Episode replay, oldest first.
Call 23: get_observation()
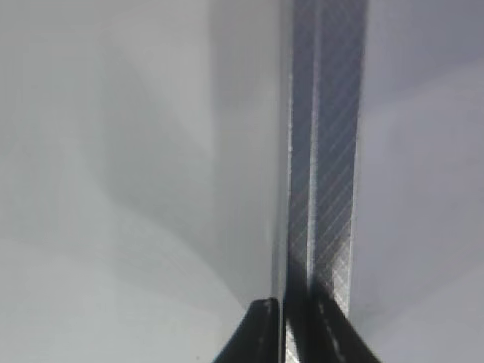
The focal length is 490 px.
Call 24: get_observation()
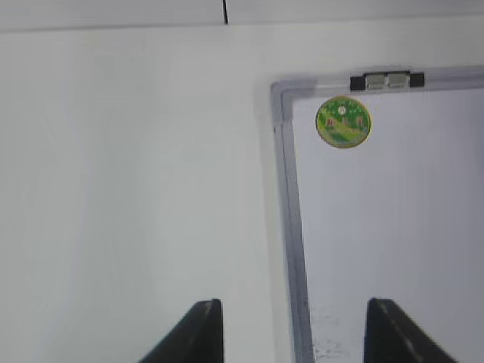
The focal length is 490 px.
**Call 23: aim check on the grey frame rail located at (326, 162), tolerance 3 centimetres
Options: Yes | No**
No

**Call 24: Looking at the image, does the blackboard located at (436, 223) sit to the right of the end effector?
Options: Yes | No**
Yes

